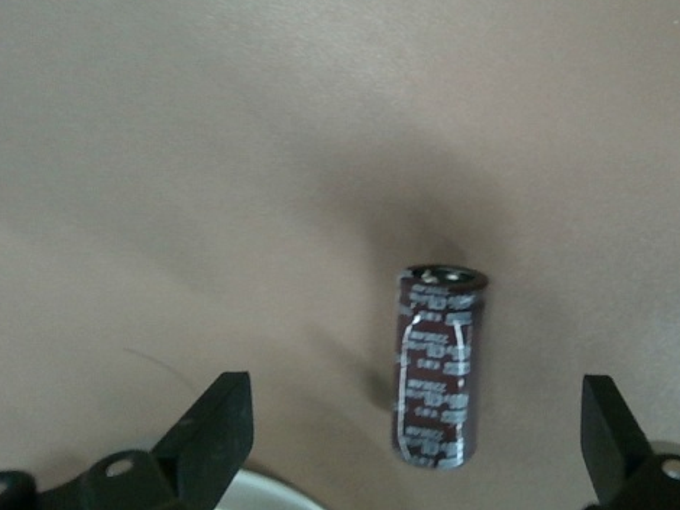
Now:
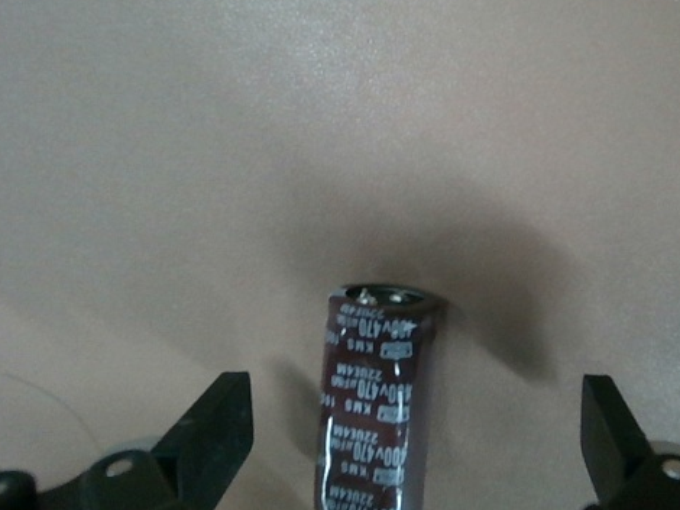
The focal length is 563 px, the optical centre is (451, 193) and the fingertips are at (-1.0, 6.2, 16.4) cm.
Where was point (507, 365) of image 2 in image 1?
[538, 325]
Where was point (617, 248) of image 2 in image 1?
[627, 229]
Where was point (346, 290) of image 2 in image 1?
[411, 271]
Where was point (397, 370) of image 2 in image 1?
[460, 334]
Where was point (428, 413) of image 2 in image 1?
[481, 366]
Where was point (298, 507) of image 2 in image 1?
[371, 443]
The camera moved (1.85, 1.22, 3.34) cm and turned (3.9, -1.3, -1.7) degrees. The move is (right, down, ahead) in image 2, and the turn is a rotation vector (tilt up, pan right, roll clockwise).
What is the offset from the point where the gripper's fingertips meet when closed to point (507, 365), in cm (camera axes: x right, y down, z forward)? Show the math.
Match in image 1: (538, 325)
Lens distortion: small
Corrected for the turn = (538, 325) rotated by (-3.9, 1.3, 1.7) degrees = (548, 370)
Disparity in x = 548 - 507 = 41 px
Pixels from centre = 548 - 451 = 97 px
Depth = (focal length × move right - pixels from centre × move ahead) / disparity = (563 × 1.85 - 97 × 3.34) / 41 = (1041.55 - 323.98) / 41 = 717.57 / 41 = 17.5 cm
Right of the camera = (x - centre x) × depth / focal length = (507 - 451) × 17.5 / 563 = 1.7 cm
Down from the camera = (y - centre y) × depth / focal length = (365 - 193) × 17.5 / 563 = 5.3 cm
From the fingertips = (right, down, depth) - fingertips = (1.7, 5.3, 17.5) - (-1.0, 6.2, 16.4) = (2.7, -0.9, 1.1) cm
Between the fingers? maybe
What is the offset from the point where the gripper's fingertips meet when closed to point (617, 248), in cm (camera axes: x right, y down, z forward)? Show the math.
Match in image 1: (627, 229)
Lens distortion: small
Corrected for the turn = (627, 229) rotated by (-3.9, 1.3, 1.7) degrees = (641, 274)
Disparity in y = 274 - 248 = 26 px
Pixels from centre = 274 - 193 = 81 px
Depth = (focal length × move down - pixels from centre × move ahead) / disparity = (563 × 1.22 - 81 × 3.34) / 26 = (686.86 - 270.54) / 26 = 416.32 / 26 = 16.0 cm
Right of the camera = (x - centre x) × depth / focal length = (617 - 451) × 16.0 / 563 = 4.7 cm
Down from the camera = (y - centre y) × depth / focal length = (248 - 193) × 16.0 / 563 = 1.6 cm
From the fingertips = (right, down, depth) - fingertips = (4.7, 1.6, 16.0) - (-1.0, 6.2, 16.4) = (5.7, -4.6, -0.4) cm
Between the fingers? no
